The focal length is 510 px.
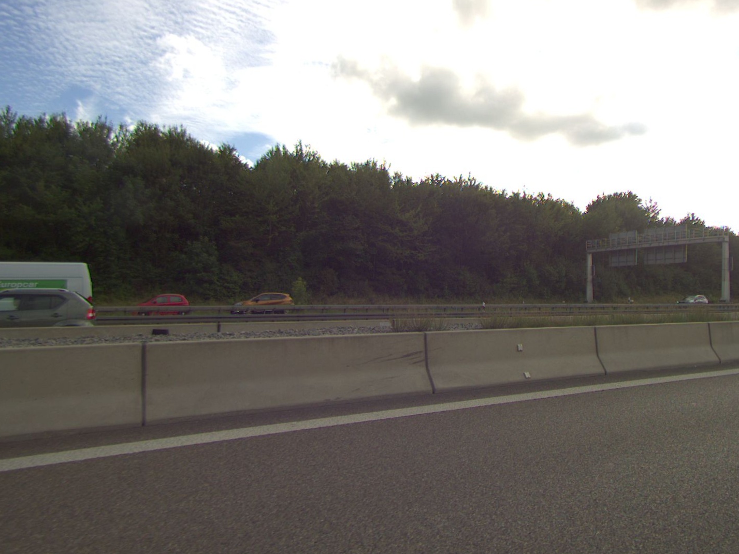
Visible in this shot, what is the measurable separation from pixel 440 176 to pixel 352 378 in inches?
2447

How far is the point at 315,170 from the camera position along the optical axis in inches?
2002

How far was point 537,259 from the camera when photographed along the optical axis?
6617 centimetres

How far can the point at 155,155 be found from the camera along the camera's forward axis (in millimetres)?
47684

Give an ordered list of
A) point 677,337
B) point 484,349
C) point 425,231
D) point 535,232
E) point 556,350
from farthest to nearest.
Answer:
point 535,232, point 425,231, point 677,337, point 556,350, point 484,349

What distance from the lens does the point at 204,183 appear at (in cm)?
4931

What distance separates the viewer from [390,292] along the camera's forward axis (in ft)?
179

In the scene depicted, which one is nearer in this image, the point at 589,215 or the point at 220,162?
the point at 220,162

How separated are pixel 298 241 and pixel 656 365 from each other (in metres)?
46.7

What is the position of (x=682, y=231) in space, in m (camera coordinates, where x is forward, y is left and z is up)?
(53.71, -34.49, 4.78)

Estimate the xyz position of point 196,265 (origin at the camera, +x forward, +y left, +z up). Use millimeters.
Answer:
(45451, 14920, 926)

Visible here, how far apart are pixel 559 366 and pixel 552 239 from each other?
70.3m

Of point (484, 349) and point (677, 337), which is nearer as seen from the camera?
point (484, 349)

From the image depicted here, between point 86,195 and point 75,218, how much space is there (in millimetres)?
2608

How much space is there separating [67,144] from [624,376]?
51.9 m

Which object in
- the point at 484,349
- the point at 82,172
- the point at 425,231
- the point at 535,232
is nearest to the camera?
the point at 484,349

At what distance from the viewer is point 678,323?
386 inches

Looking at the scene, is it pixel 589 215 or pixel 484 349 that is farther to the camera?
pixel 589 215

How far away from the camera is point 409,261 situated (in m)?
65.2

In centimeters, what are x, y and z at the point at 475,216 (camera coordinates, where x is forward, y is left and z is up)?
(6222, -1311, 718)

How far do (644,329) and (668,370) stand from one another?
3.07 ft

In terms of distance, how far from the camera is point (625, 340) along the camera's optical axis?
355 inches

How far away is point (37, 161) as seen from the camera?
4363 centimetres
